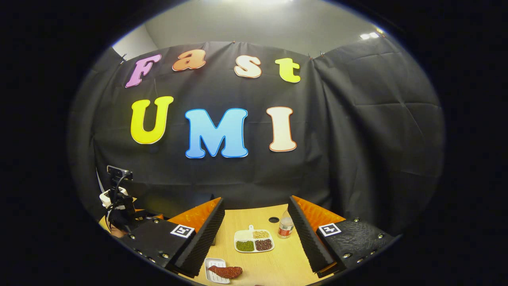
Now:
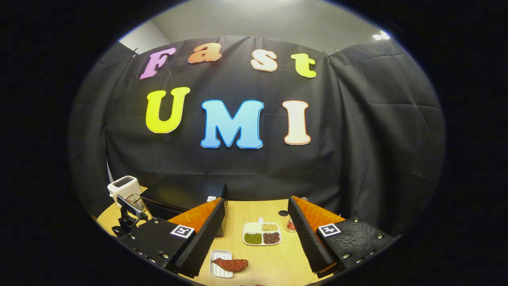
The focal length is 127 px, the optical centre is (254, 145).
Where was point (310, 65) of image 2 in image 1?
[294, 69]
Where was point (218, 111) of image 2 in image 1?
[201, 121]
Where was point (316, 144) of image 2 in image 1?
[302, 150]
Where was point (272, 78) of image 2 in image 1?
[255, 85]
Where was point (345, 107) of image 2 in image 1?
[330, 111]
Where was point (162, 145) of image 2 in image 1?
[148, 156]
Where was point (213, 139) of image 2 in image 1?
[197, 149]
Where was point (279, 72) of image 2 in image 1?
[263, 78]
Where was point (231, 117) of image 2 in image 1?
[215, 127]
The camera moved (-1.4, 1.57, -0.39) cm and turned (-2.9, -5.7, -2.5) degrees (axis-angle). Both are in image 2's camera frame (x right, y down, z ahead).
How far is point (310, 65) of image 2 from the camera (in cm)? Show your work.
In image 1: (294, 69)
Lens distortion: too large to triangulate
Depth ≈ 72.8 cm
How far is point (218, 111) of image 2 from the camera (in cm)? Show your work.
In image 1: (201, 121)
Lens distortion: too large to triangulate
Depth ≈ 64.2 cm
